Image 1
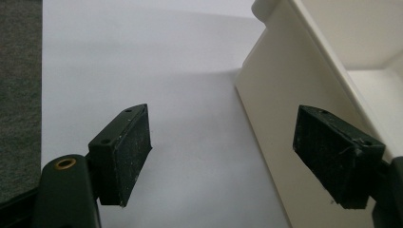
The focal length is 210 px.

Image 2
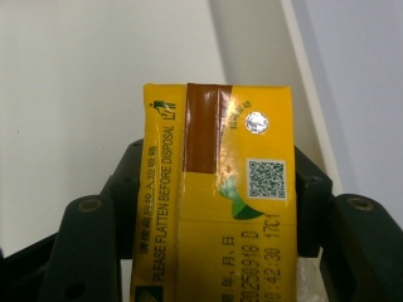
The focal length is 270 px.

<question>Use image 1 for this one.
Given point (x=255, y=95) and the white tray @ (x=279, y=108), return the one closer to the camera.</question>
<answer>The white tray @ (x=279, y=108)</answer>
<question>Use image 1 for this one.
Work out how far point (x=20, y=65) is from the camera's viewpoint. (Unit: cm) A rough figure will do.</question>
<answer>81 centimetres</answer>
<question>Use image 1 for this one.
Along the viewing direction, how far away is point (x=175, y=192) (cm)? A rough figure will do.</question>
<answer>14 centimetres</answer>
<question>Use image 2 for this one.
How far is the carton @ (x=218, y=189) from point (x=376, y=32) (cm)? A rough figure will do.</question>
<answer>22 centimetres</answer>
